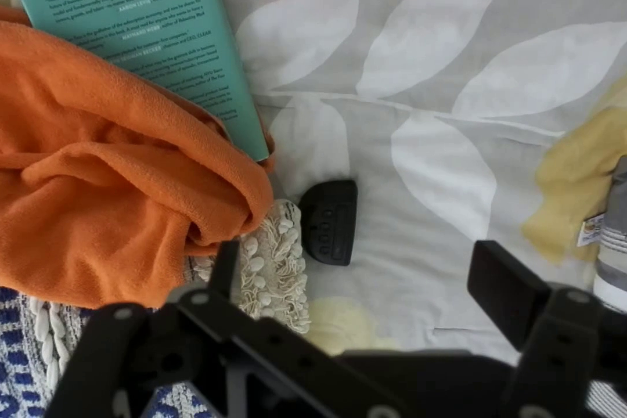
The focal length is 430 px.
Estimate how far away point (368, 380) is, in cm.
7.6
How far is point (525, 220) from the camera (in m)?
0.52
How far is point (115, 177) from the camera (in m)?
0.38
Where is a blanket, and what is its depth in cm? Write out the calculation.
Location: (71, 157)
Edge pixels: (30, 295), (97, 56)
Size in the image = √((97 - 30)² + (295 - 56)²) = 248 px
Actual size ≈ 20.1 cm
Distance from the camera = focal length · actual size / size in the image = 430 · 20.1 / 248 = 34.9 cm
